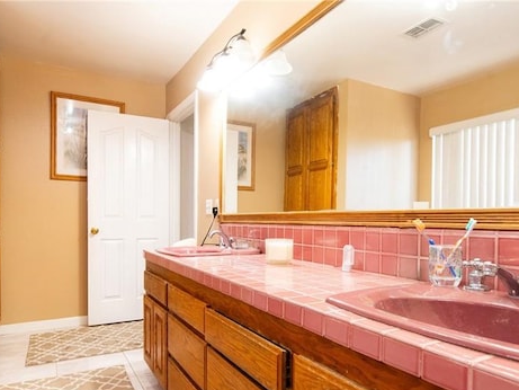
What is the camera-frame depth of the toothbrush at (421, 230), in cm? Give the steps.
Edge pixels: (415, 219), (441, 273)
Real size parallel to the image plane ≈ 18.8 cm
Size in pixels = √((441 - 415)² + (273 - 219)²) = 60 px
Focal length ≈ 350 px
Distance from the camera = focal length · real size / size in pixels = 350 · 18.8 / 60 = 109.7 cm
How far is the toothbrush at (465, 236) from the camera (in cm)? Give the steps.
Edge pixels: (474, 218), (451, 256)
Real size parallel to the image plane ≈ 12.0 cm
Size in pixels = √((474 - 451)² + (256 - 218)²) = 44 px
Distance from the camera = focal length · real size / size in pixels = 350 · 12.0 / 44 = 95.5 cm
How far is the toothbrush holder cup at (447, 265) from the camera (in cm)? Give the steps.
Edge pixels: (445, 244), (445, 286)
Real size parallel to the image plane ≈ 11.5 cm
Size in pixels = 286 - 244 = 42 px
Distance from the camera = focal length · real size / size in pixels = 350 · 11.5 / 42 = 95.8 cm
